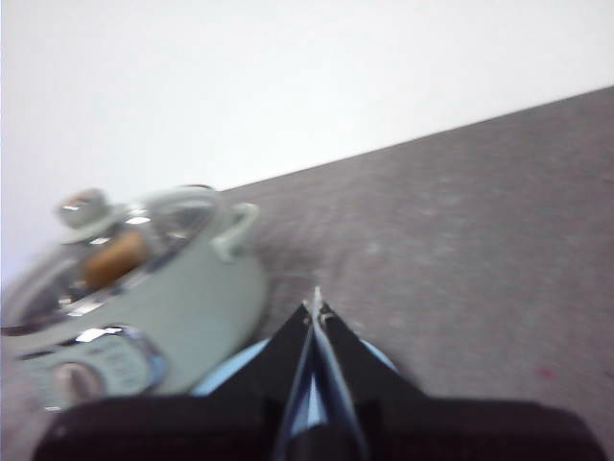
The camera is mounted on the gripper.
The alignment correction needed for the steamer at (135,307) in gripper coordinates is 141 millimetres to the left and 110 millimetres down.
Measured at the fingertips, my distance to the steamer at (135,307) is 256 millimetres.
